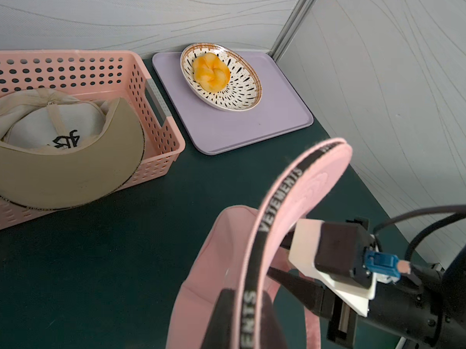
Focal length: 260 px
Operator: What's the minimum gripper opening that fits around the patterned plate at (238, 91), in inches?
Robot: I'd estimate 8.1 inches.
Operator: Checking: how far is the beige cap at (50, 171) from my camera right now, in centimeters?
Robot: Maybe 29.6 centimeters.
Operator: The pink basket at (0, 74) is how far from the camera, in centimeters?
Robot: Its depth is about 36.5 centimeters.
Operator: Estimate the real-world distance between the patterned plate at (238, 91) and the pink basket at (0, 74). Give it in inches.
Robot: Best guess: 17.0 inches.
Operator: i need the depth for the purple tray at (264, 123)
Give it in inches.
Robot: It's 25.1 inches away.
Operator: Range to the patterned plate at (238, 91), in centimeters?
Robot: That's 64.1 centimeters.
